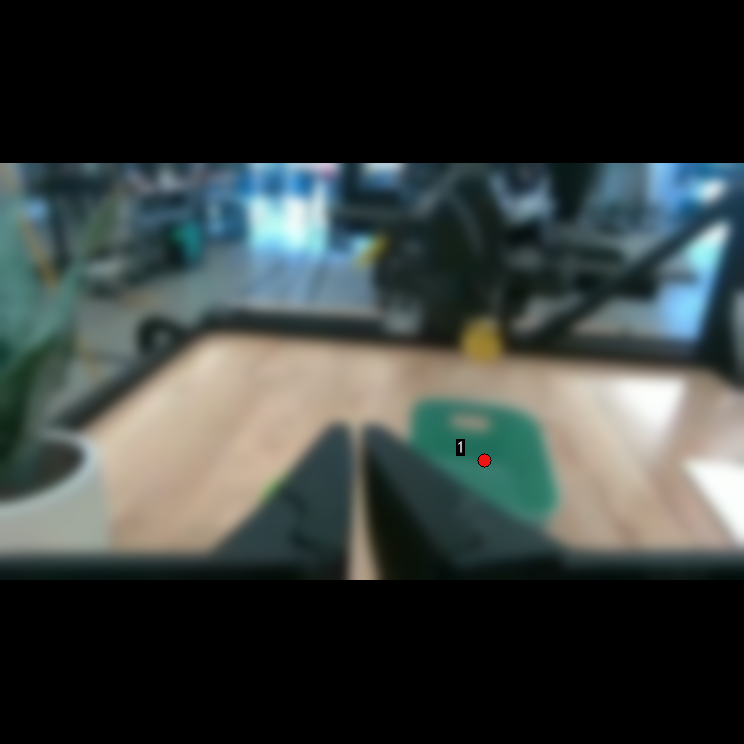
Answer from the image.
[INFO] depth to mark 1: 455 mm
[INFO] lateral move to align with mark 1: 141 mm right
